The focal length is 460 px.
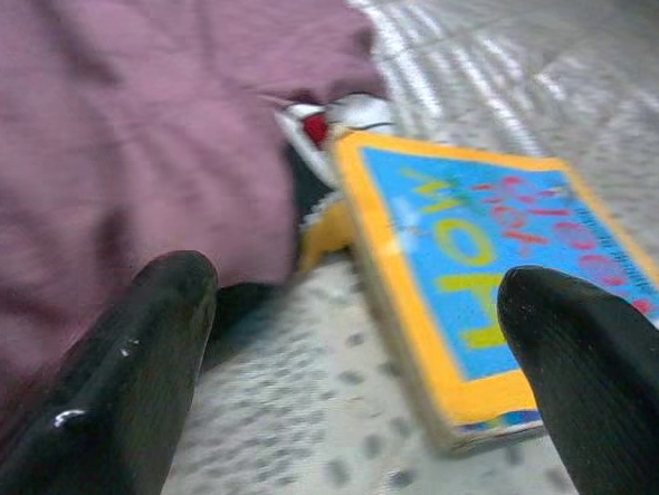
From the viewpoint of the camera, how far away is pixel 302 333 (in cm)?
17.0

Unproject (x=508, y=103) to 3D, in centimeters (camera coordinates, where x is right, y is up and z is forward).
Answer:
(15.9, 12.8, 40.1)

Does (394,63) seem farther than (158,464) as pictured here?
Yes

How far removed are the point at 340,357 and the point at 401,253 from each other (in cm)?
5.4

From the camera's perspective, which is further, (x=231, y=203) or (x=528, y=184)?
(x=528, y=184)

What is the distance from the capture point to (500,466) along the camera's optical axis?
15.2cm

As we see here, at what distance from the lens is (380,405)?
0.517 ft

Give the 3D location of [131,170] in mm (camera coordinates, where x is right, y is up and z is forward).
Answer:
(-51, 20, 117)

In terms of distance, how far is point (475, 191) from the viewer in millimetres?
252

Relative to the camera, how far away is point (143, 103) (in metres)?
0.141

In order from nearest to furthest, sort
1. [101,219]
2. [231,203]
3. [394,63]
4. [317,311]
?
[101,219] < [231,203] < [317,311] < [394,63]

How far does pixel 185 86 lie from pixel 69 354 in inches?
4.60

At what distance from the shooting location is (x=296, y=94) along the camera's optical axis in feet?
0.748

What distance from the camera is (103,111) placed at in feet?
0.413

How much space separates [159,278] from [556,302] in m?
0.070

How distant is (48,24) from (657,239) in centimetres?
34.2

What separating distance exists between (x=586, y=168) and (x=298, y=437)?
31.4cm

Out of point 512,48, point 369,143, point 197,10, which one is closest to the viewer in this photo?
point 369,143

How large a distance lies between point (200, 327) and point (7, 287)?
0.109ft

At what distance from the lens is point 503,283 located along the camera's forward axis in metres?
0.101

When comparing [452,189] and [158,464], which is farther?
[452,189]

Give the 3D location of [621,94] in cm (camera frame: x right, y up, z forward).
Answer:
(33.7, 17.6, 52.0)

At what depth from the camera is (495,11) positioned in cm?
66.1
